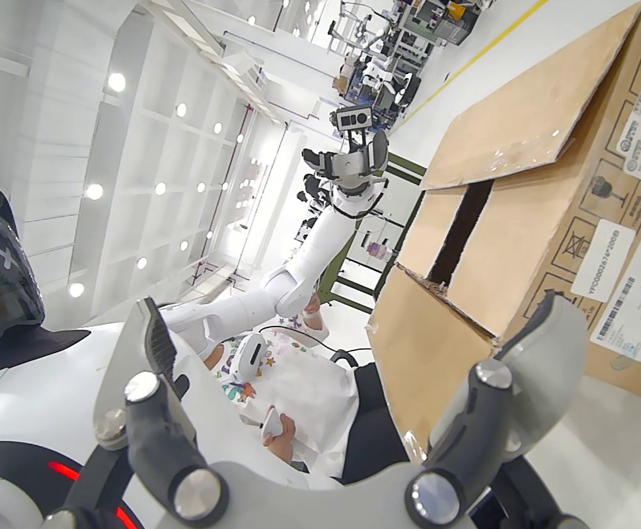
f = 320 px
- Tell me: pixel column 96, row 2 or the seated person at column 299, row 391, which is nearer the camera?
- The seated person at column 299, row 391.
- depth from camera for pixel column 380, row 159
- 491 mm.
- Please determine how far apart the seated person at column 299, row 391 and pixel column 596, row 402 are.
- 799 mm.
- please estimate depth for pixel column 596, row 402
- 268 mm.
